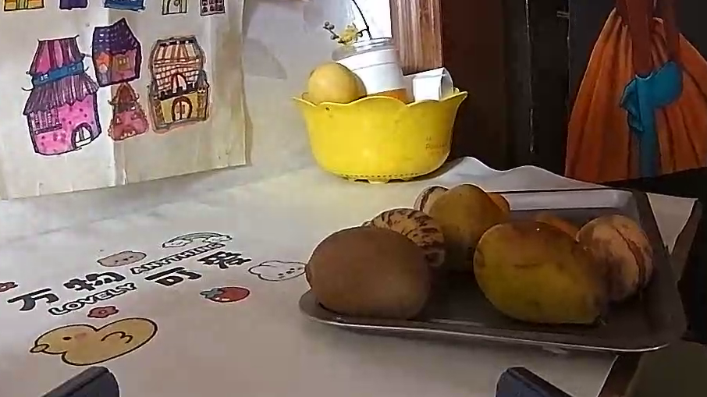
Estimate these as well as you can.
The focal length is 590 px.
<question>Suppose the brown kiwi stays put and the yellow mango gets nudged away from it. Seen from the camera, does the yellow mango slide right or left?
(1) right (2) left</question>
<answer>(1)</answer>
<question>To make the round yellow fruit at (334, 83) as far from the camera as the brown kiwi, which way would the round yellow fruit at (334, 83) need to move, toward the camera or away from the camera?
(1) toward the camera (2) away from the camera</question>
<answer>(1)</answer>
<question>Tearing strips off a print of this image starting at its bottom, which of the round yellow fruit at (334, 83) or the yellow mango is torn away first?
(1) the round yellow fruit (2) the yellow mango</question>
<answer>(2)</answer>
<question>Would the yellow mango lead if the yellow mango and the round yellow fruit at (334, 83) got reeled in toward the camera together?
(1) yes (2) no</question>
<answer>(1)</answer>
